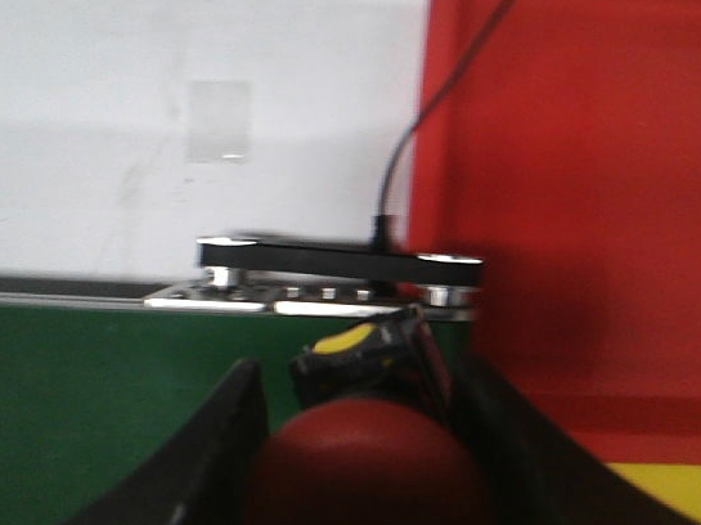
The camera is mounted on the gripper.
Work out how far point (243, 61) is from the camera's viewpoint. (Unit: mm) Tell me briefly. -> The depth of point (243, 61) is 307 millimetres.
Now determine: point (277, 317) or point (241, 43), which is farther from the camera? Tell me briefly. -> Of point (277, 317) and point (241, 43), the more distant from the viewpoint is point (241, 43).
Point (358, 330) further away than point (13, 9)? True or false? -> false
